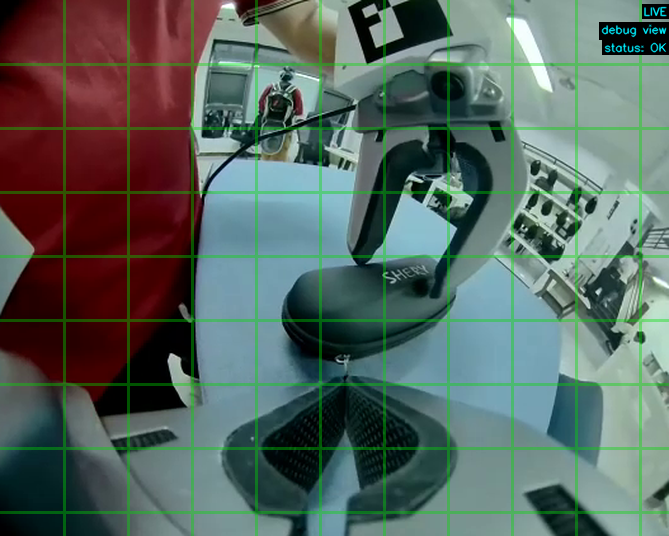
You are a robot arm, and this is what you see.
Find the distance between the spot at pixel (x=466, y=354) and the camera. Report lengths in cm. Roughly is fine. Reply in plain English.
Approximately 16 cm.
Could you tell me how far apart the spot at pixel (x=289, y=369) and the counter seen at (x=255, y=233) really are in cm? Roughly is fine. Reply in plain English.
roughly 18 cm
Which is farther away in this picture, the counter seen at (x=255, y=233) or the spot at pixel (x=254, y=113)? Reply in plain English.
Looks like the spot at pixel (x=254, y=113).
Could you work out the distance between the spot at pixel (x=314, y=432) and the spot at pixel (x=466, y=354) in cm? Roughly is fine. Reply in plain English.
Straight line: 17 cm.
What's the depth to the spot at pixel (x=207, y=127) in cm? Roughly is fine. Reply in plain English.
I'd say 328 cm.
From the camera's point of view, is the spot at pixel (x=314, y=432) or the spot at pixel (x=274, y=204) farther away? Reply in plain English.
I think the spot at pixel (x=274, y=204).
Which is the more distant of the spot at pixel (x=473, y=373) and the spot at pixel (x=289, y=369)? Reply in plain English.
The more distant is the spot at pixel (x=473, y=373).
